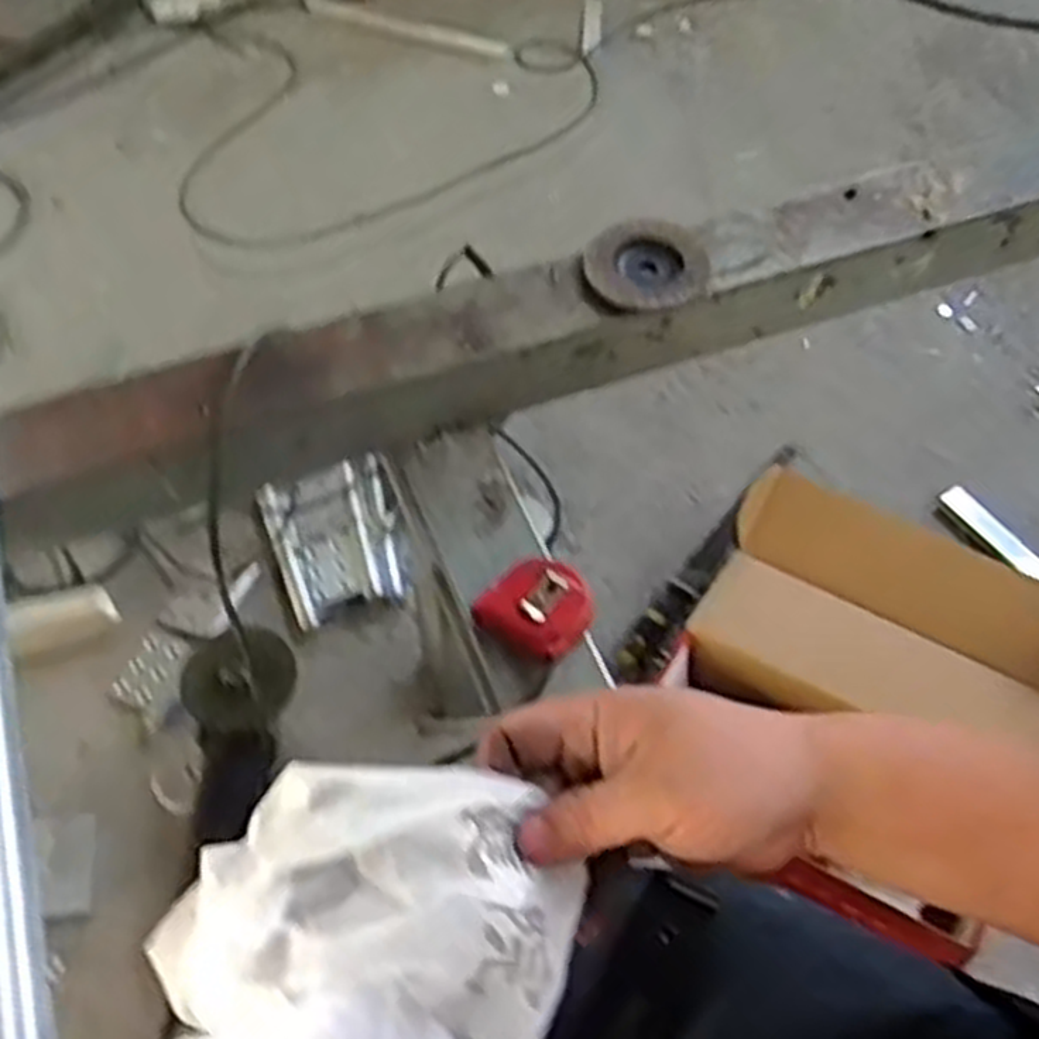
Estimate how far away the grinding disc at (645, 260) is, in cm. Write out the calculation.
Endpoints: (581, 265), (709, 265)
Physical size ≈ 10.0 cm
Size in the image = 709 - 581 = 128 px
Focal length ≈ 1090 px
Distance = focal length × physical size / size in the image = 1090 × 10.0 / 128 = 85.2 cm
